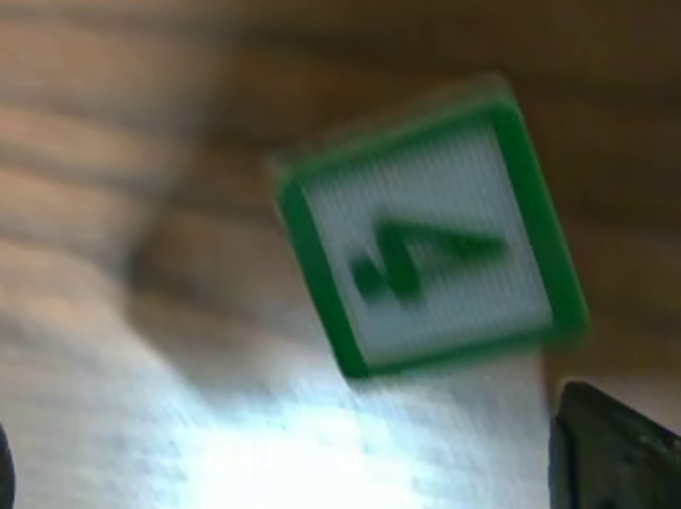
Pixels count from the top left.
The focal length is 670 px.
Tell the distance of the fingers tips to the cube at pixel 426,238. (in inches)
Answer: 1.6
